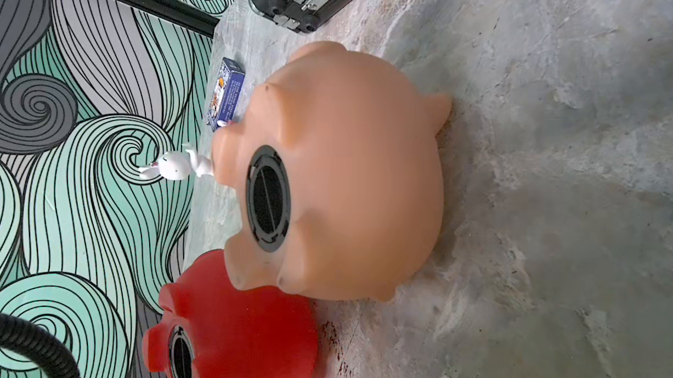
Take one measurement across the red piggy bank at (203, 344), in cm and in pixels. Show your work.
Physical size ≈ 12.1 cm
Edge pixels: (142, 359), (316, 318)
Size in the image = √((316 − 142)² + (359 − 318)²) = 179 px
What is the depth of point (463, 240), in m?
0.190
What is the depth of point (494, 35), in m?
0.193
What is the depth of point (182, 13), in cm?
70.3
